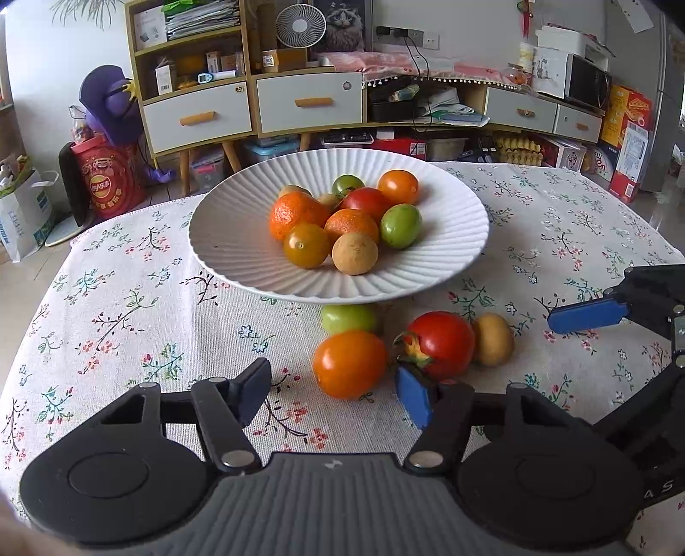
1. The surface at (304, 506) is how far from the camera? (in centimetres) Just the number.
4.7
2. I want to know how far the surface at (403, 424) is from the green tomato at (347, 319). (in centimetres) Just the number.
6.0
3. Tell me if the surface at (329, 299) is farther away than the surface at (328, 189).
No
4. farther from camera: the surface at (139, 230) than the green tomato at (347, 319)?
Yes
